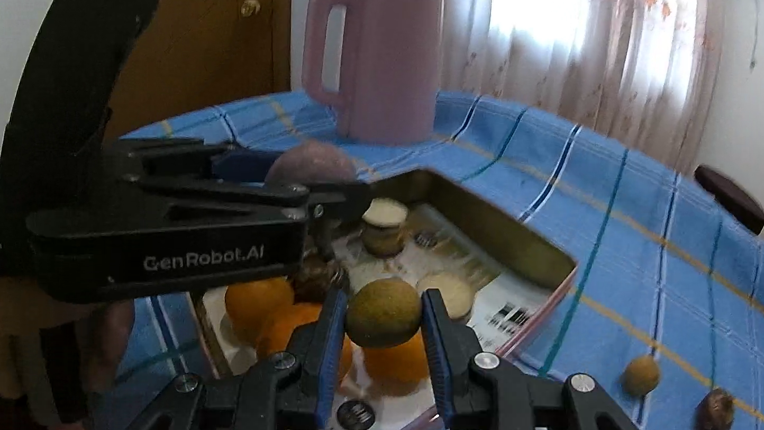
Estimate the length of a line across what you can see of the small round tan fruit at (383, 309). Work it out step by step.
Real size ≈ 2.5 cm
Opposite edges: (383, 278), (383, 348)
Apparent size = 348 - 278 = 70 px
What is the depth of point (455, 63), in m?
0.991
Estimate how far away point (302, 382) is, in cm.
7.0
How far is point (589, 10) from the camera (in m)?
0.935
